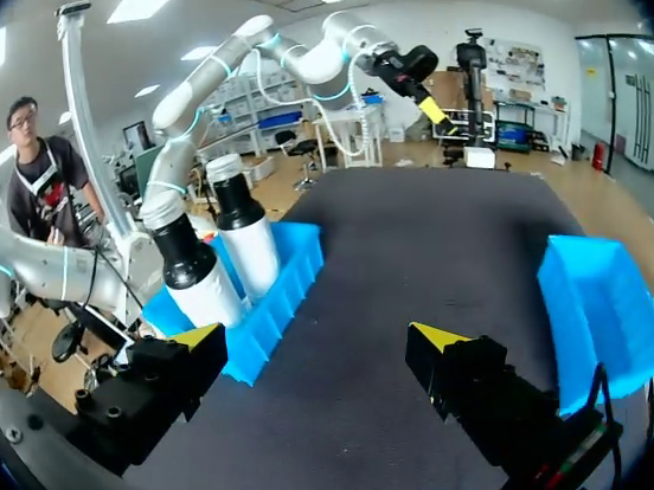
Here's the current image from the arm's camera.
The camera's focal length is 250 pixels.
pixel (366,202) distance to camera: 54.0 cm.
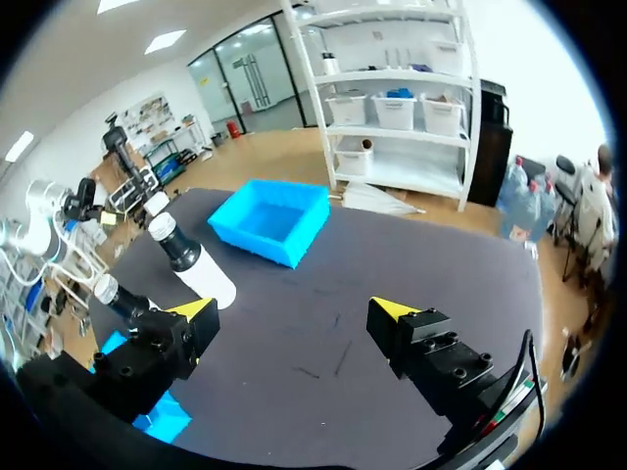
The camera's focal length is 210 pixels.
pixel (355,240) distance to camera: 39.7 cm.
